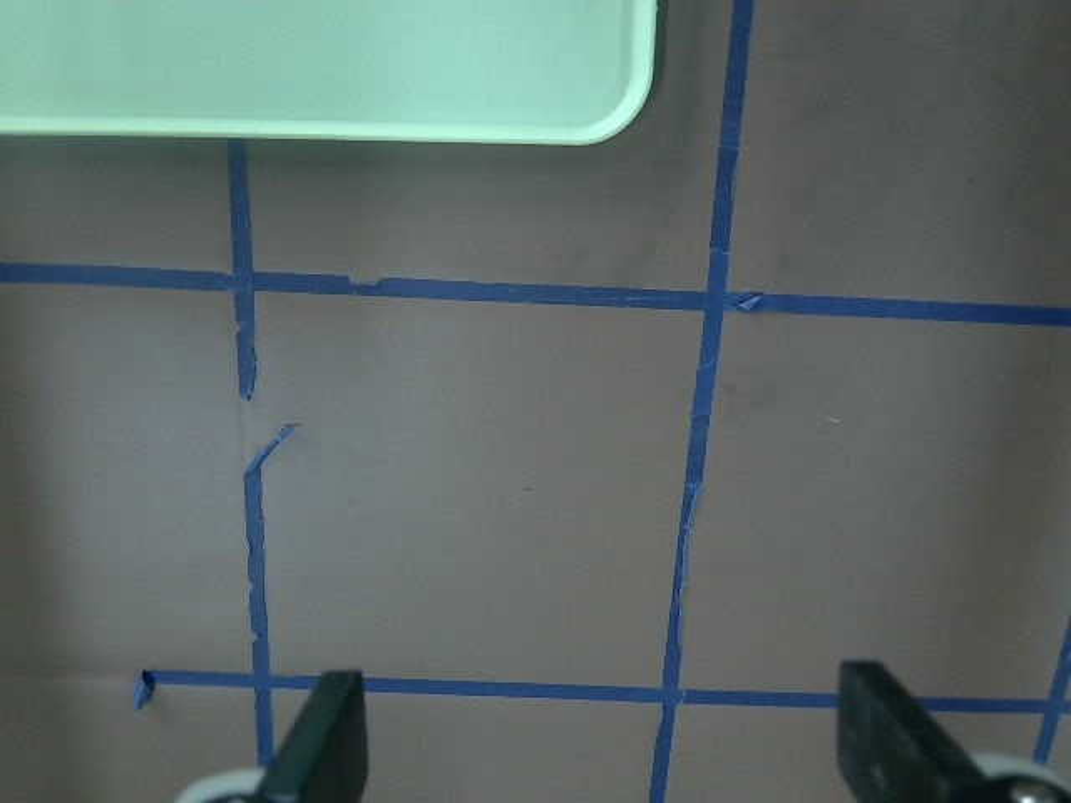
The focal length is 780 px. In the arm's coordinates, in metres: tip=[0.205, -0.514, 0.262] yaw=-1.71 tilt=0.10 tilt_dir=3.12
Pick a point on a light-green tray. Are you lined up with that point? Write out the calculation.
Light-green tray: pixel (444, 71)
Spot straight below the gripper: (558, 412)
Offset right in the picture ~ -0.051 m
Offset up in the picture ~ 0.173 m
Picture right, in the arm's axes = (cos(yaw), sin(yaw)) = (cos(-1.71), sin(-1.71)) = (-0.139, -0.990)
Picture up, in the arm's axes = (-sin(yaw), cos(yaw)) = (0.990, -0.139)
Move = offset right * picture right + offset up * picture up = -0.051 * (-0.139, -0.990) + 0.173 * (0.990, -0.139) = (0.178, 0.026) m
New position = tip + move = (0.205, -0.514) + (0.178, 0.026) = (0.383, -0.488) m
Length of the move = sqrt(0.178**2 + 0.026**2) = 0.180 m
Lined up (within 0.02 m)? 0.180 >= 0.02, so no
